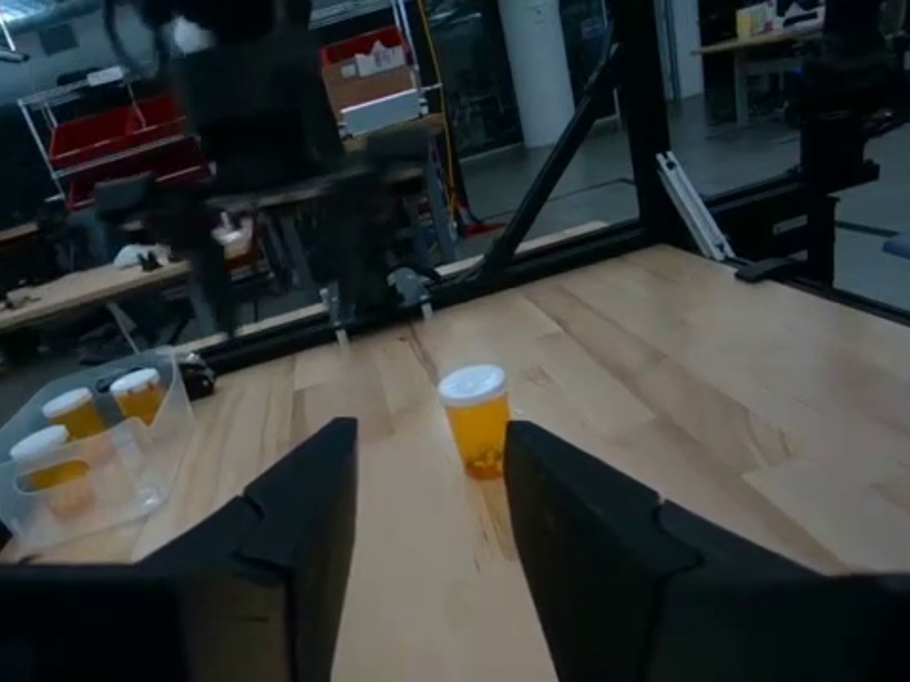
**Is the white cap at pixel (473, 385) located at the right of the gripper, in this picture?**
Yes

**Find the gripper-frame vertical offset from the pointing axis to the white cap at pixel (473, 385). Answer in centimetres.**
10.5 cm down

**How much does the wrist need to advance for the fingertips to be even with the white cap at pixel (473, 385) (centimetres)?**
27.1 cm

